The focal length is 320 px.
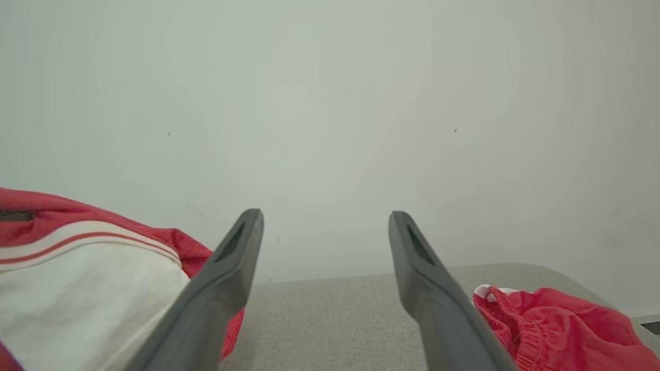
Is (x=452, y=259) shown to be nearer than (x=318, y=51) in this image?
No

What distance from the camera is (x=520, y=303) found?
0.32 meters

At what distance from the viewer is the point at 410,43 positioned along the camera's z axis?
583 millimetres

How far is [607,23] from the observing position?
573 millimetres

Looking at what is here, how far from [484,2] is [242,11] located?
440mm

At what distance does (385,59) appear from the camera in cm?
59.0

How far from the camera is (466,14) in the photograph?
57.1 cm

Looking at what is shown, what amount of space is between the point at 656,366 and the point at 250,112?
616 mm

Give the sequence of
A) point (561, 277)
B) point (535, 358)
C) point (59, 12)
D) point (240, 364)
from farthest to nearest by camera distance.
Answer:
1. point (59, 12)
2. point (561, 277)
3. point (240, 364)
4. point (535, 358)

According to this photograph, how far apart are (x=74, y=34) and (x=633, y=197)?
3.790 feet

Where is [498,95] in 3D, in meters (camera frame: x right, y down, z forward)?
(0.321, -0.171, 0.604)

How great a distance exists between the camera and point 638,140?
624 mm

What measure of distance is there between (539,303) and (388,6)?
0.52 metres

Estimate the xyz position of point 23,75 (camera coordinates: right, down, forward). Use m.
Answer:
(-0.594, -0.214, 0.593)

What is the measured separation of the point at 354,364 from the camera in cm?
30.9

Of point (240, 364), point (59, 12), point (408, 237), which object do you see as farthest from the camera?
point (59, 12)

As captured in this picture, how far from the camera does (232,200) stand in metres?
0.65

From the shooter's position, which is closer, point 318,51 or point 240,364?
point 240,364

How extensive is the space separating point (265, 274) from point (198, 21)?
1.684ft

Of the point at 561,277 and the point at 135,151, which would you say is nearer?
the point at 561,277

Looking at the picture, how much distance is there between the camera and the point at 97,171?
2.093ft

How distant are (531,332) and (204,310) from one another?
0.955 ft

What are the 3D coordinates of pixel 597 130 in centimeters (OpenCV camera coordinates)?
(52.8, -10.8, 62.0)
